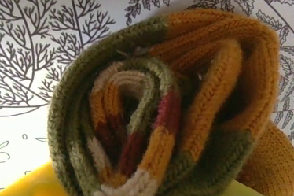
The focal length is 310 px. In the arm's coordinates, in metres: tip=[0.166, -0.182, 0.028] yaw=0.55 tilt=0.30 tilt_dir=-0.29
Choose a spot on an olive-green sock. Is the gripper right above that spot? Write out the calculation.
Olive-green sock: pixel (166, 120)
Where the gripper would land: (116, 121)
Error right in the image ~ 0.007 m
Error up in the image ~ 0.033 m
Image right, in the arm's axes = (cos(yaw), sin(yaw)) = (cos(0.55), sin(0.55)) = (0.853, 0.523)
Image up, in the arm's axes = (-sin(yaw), cos(yaw)) = (-0.523, 0.853)
Move = error right * image right + error up * image up = 0.007 * (0.853, 0.523) + 0.033 * (-0.523, 0.853) = (-0.011, 0.032) m
Goal = tip + move = (0.166, -0.182) + (-0.011, 0.032) = (0.155, -0.150) m
Length of the move = sqrt((-0.011)**2 + 0.032**2) = 0.034 m
Lined up (within 0.02 m)? 0.034 >= 0.02, so no
